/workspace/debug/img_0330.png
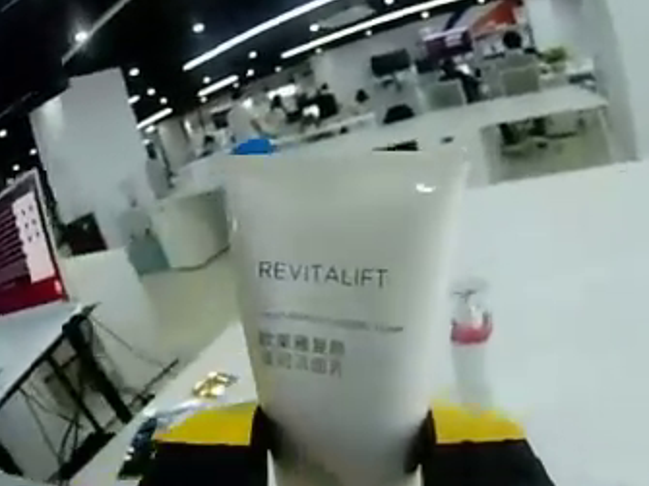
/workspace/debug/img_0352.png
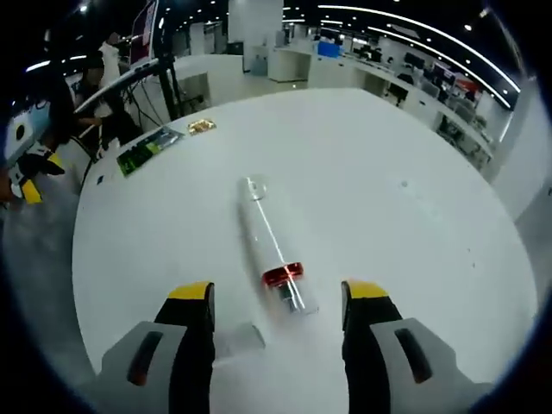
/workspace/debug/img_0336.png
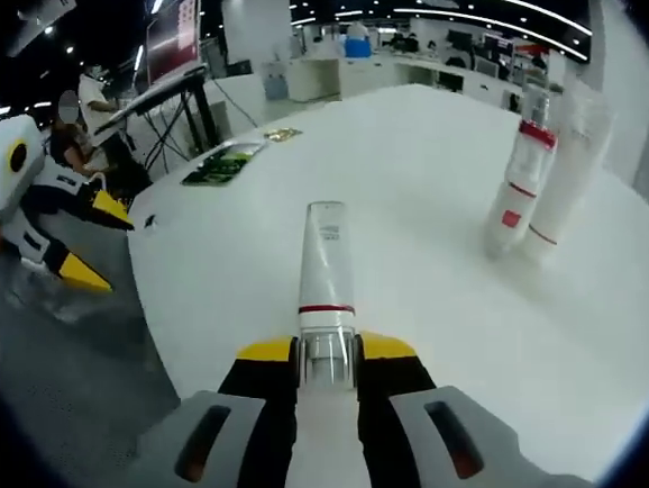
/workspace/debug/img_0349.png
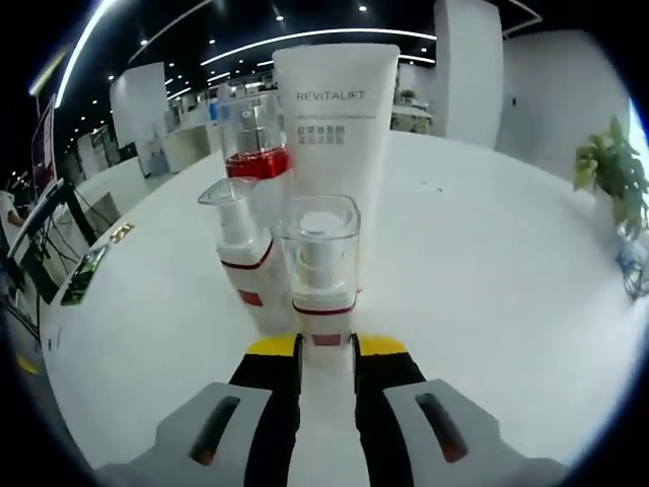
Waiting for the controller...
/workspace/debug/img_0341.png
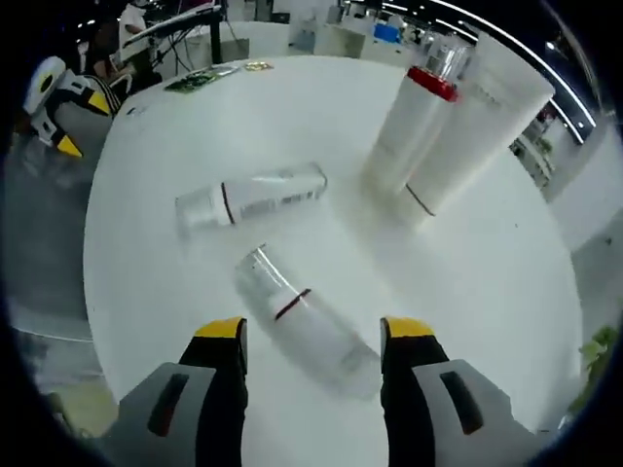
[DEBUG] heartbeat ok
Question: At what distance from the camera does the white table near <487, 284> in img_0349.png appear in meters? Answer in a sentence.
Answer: By my estimate, the white table near <487, 284> in img_0349.png is 0.18 meters from the camera.

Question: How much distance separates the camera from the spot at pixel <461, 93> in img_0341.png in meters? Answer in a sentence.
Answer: Along the camera's viewing axis, the spot at pixel <461, 93> in img_0341.png is 0.09 meters out.

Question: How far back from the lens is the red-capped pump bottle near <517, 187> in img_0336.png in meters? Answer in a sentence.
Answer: The z-distance from the camera to the red-capped pump bottle near <517, 187> in img_0336.png is 0.14 meters.

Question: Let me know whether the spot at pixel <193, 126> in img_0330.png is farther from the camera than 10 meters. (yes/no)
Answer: no

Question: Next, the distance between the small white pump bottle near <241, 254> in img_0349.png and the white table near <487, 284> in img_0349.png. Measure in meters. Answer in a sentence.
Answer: From the small white pump bottle near <241, 254> in img_0349.png to the white table near <487, 284> in img_0349.png it is 0.23 meters.

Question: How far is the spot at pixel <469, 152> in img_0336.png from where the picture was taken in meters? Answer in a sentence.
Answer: By my estimate, the spot at pixel <469, 152> in img_0336.png is 0.34 meters from the camera.

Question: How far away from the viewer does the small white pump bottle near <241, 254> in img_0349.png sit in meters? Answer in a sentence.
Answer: The camera sees the small white pump bottle near <241, 254> in img_0349.png at a depth of 0.11 meters.

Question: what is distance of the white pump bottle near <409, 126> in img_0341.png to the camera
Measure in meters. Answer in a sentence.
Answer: The white pump bottle near <409, 126> in img_0341.png lies at roughly 0.13 meters from the camera.

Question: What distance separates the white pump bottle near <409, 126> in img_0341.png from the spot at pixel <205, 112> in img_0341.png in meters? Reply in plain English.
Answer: Straight-line distance, the white pump bottle near <409, 126> in img_0341.png to the spot at pixel <205, 112> in img_0341.png: 0.27 meters.

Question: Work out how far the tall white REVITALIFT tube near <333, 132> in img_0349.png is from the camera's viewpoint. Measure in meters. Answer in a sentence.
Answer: The distance between the camera and the tall white REVITALIFT tube near <333, 132> in img_0349.png comes out to 0.09 meters.

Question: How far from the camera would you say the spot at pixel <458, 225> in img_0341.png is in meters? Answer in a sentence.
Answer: From the lens, the spot at pixel <458, 225> in img_0341.png is about 0.20 meters away.

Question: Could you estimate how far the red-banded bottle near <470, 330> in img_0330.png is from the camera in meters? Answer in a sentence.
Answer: The distance from the camera to the red-banded bottle near <470, 330> in img_0330.png is 0.34 meters.

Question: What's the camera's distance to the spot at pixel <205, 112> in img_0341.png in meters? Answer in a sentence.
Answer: The spot at pixel <205, 112> in img_0341.png lies at roughly 0.24 meters from the camera.

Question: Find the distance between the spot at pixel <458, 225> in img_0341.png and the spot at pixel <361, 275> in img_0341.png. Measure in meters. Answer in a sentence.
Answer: The 3D distance between the spot at pixel <458, 225> in img_0341.png and the spot at pixel <361, 275> in img_0341.png comes to 0.15 meters.

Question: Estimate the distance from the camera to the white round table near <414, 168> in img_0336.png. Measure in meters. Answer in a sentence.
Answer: The estimated depth of the white round table near <414, 168> in img_0336.png from the camera is 0.31 meters.

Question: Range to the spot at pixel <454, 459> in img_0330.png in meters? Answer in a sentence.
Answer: The spot at pixel <454, 459> in img_0330.png has a depth from the camera of 0.08 meters.

